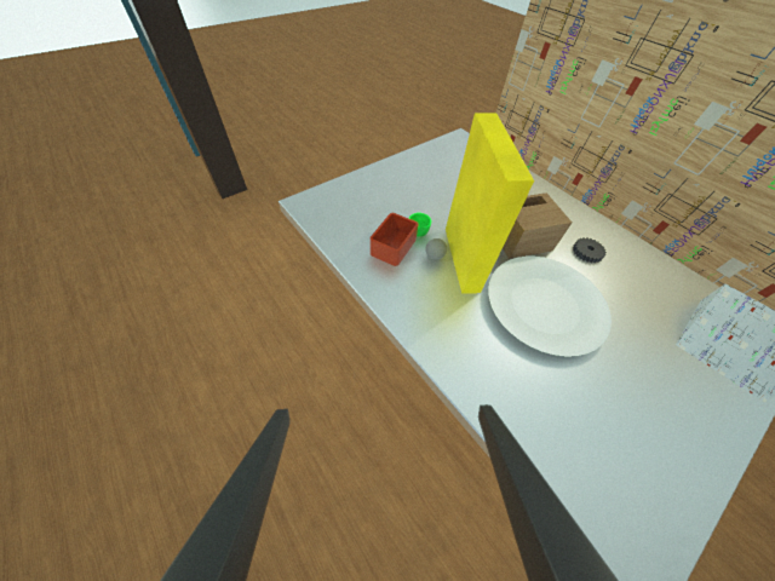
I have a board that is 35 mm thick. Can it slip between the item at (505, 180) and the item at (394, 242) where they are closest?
Yes.
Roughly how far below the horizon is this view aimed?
54 degrees.
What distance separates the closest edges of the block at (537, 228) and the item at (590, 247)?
40 mm.
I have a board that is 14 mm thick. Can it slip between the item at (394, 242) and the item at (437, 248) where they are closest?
Yes.
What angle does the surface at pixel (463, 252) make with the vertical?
0 degrees.
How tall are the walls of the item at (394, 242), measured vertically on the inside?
36 mm.
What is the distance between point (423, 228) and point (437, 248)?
66 mm.
